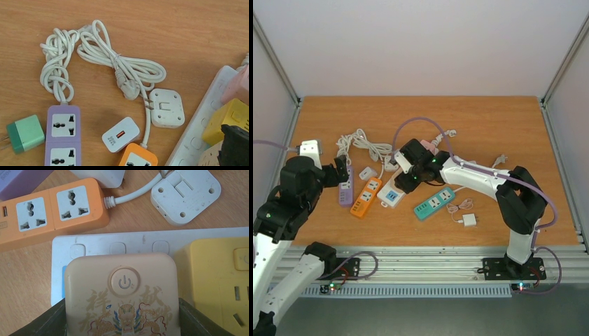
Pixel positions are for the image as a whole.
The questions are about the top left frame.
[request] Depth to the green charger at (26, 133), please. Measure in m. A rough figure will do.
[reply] approx. 0.34 m
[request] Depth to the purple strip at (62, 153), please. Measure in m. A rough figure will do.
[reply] approx. 0.33 m
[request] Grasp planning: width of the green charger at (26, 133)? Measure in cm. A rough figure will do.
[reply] approx. 4 cm
